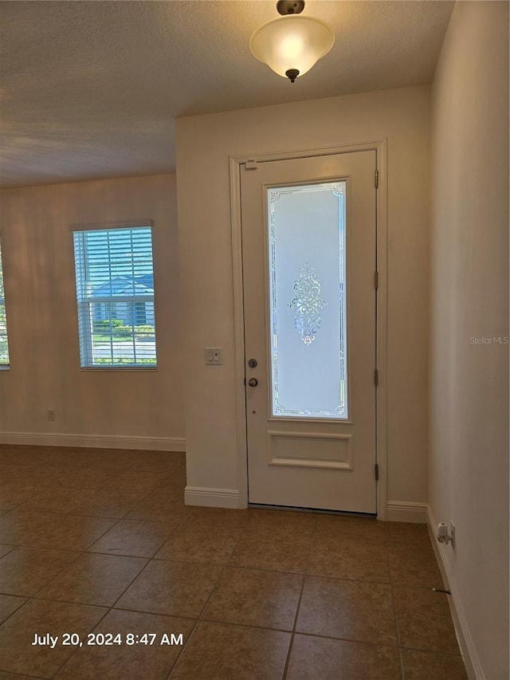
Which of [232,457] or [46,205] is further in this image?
[46,205]

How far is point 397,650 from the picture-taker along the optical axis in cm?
166

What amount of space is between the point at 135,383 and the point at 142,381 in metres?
0.08

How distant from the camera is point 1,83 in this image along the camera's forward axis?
229cm

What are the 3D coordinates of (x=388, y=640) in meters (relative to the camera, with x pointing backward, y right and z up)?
(-1.71, 0.55, -1.24)

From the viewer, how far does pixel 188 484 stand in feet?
9.73

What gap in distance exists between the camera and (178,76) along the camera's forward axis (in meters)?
2.27

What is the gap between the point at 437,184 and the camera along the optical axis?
2178 millimetres

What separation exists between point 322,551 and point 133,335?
2700 mm

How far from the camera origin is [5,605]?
1.97 m

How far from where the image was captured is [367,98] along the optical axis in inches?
97.8

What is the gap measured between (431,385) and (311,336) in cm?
77

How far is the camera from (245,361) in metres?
2.79

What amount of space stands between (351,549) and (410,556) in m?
0.32

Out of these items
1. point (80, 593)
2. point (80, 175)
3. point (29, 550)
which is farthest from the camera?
point (80, 175)

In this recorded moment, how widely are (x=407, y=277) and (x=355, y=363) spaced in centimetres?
61

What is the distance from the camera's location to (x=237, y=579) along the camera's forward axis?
83.8 inches

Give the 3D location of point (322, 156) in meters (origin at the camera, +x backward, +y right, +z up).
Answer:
(-2.56, 0.42, 1.14)

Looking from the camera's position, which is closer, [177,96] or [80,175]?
[177,96]

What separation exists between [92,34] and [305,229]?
1468 mm

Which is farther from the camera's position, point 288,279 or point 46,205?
point 46,205

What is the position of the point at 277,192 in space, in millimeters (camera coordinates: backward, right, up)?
(-2656, 146, 948)

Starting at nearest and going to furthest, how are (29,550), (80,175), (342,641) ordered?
(342,641), (29,550), (80,175)
